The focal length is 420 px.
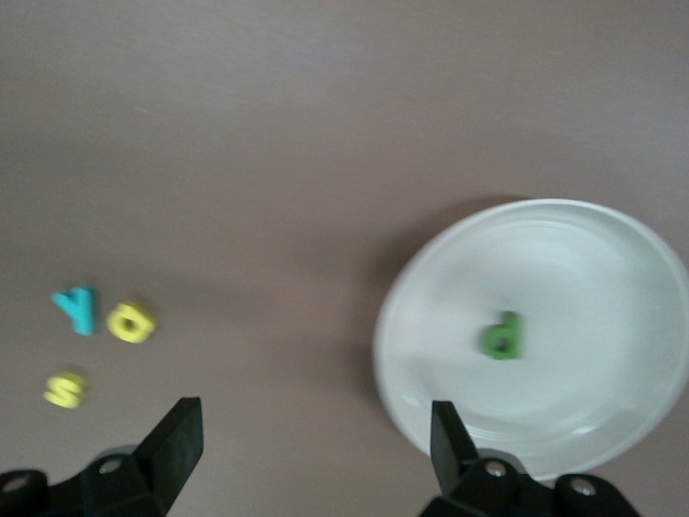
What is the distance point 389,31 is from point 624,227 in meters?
0.181

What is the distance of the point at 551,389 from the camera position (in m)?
0.294

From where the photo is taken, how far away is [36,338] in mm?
303

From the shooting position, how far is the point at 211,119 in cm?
25.8

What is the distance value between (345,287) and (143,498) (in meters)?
0.200

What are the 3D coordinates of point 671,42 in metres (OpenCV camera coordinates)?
(0.187, -0.125, 0.238)

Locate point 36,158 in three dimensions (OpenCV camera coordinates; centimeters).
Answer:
(-20.2, -6.6, 26.8)

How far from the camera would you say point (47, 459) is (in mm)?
331

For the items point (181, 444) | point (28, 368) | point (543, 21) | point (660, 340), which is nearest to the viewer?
point (181, 444)

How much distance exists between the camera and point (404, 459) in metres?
0.320

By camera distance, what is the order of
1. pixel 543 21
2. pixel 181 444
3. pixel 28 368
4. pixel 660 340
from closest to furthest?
pixel 181 444 < pixel 543 21 < pixel 660 340 < pixel 28 368

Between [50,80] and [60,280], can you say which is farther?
[60,280]

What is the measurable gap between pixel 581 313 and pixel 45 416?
40.4 centimetres

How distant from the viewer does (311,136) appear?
0.849 feet

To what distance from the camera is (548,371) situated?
291mm

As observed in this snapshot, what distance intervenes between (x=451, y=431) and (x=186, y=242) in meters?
0.218

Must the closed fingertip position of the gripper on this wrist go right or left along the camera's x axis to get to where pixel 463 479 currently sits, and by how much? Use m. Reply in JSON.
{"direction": "right", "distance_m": 0.040}

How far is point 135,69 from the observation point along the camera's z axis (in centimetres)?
25.2

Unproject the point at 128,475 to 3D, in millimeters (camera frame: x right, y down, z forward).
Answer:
(-56, 55, 105)

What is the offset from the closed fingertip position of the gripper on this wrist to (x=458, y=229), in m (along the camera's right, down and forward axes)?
(0.076, -0.078, 0.082)

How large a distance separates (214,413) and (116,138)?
20.6 cm

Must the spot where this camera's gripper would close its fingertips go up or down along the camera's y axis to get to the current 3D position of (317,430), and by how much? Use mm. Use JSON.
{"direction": "down", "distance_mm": 70}

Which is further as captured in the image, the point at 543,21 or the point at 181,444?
the point at 543,21

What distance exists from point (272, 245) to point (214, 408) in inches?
5.41

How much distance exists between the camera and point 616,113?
0.249 m

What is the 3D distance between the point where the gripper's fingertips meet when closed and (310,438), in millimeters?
174

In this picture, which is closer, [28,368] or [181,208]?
[181,208]
